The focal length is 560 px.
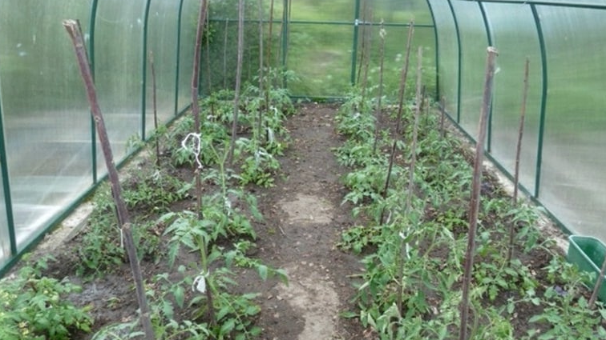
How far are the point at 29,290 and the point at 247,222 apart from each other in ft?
4.68

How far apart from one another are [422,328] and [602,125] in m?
2.19

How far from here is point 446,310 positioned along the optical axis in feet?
8.53

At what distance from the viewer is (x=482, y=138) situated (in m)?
1.75

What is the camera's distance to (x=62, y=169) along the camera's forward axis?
430cm

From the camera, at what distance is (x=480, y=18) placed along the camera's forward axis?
20.6ft

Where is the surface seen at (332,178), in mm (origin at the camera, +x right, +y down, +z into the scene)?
(273, 82, 5247)

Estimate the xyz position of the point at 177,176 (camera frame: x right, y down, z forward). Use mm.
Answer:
(-1148, 59, 5130)

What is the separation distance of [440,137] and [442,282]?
9.28 feet

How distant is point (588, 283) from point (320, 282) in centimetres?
162

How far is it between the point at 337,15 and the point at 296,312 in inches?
240

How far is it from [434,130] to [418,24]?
2730mm

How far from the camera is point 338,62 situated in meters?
8.47

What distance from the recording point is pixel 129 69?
5.69m

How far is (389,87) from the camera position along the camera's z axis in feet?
27.4

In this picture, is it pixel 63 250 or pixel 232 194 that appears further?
pixel 232 194

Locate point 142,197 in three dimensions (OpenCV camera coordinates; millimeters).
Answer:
(-1249, 212, 4355)

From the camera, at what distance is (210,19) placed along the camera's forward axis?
27.3 ft

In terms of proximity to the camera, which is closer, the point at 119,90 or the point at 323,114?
the point at 119,90

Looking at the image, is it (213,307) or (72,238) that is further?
(72,238)

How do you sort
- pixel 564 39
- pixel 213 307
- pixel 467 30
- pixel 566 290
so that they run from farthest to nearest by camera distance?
pixel 467 30 → pixel 564 39 → pixel 566 290 → pixel 213 307

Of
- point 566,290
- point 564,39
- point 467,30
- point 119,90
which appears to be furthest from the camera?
point 467,30

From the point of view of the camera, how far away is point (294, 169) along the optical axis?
17.9ft
